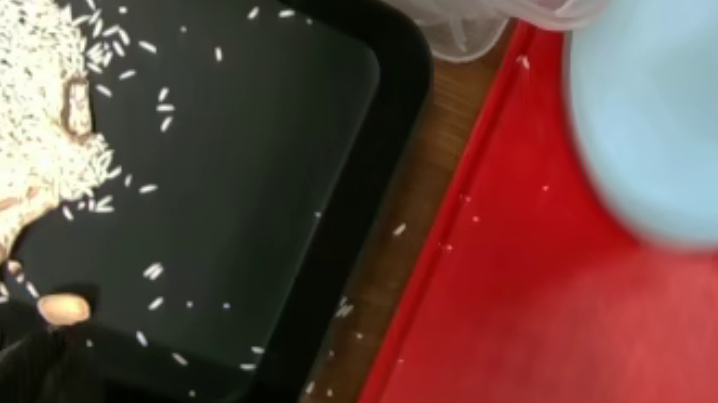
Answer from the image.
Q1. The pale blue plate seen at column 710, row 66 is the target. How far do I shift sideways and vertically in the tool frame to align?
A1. Right by 0.143 m, down by 0.066 m.

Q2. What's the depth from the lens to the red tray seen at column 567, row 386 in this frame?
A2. 0.347 m.

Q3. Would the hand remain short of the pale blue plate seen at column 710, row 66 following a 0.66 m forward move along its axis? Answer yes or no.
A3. No.

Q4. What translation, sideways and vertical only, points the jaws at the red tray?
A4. Right by 0.065 m, down by 0.201 m.

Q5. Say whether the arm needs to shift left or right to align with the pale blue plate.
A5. Right.

